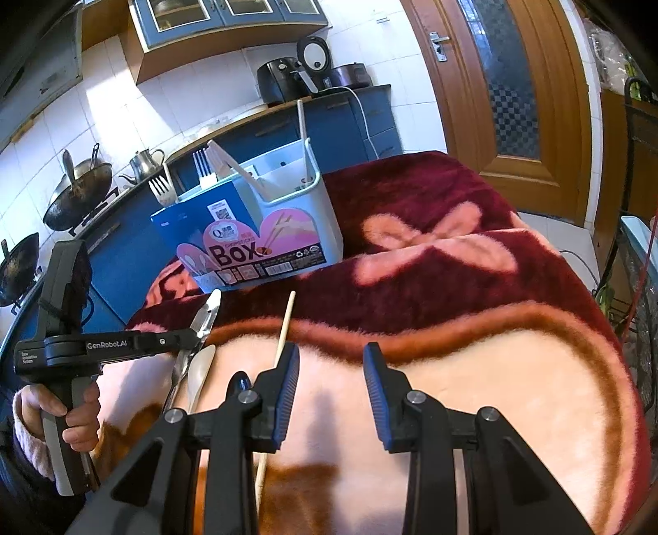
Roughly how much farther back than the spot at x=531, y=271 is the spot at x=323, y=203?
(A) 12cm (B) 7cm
B
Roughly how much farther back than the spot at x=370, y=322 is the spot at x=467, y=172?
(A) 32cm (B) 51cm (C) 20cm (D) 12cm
D
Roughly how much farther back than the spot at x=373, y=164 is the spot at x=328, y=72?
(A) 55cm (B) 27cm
A
